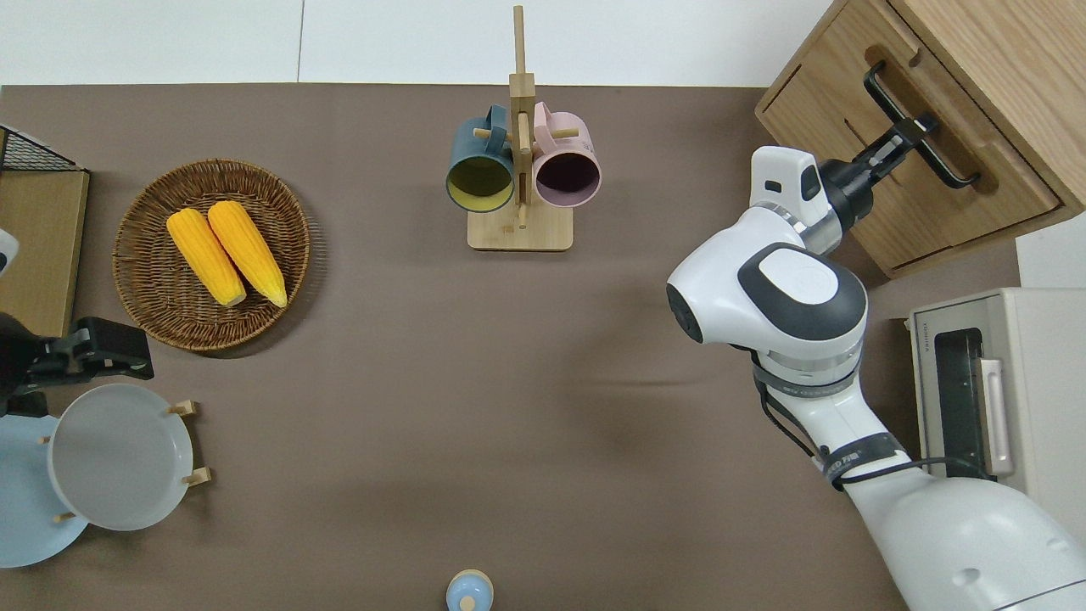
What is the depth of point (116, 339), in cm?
45.1
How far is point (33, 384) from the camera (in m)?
0.428
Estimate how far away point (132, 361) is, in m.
0.471
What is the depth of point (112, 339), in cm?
45.1
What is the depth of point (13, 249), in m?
0.367
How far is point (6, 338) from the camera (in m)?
0.391
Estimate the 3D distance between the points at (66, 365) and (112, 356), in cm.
2.9
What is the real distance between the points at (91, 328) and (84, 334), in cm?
0.6
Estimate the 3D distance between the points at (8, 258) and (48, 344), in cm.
9.0
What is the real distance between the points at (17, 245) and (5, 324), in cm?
6.5
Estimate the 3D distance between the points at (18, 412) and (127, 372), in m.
0.091
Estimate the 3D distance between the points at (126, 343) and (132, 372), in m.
0.033
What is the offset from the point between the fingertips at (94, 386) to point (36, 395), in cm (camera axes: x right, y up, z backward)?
-4.1, -0.6, 1.1
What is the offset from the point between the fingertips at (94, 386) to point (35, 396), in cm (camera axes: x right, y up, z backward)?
-4.1, -0.7, 1.3
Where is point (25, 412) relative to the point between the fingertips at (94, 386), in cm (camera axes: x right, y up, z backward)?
-3.5, -1.8, 2.9
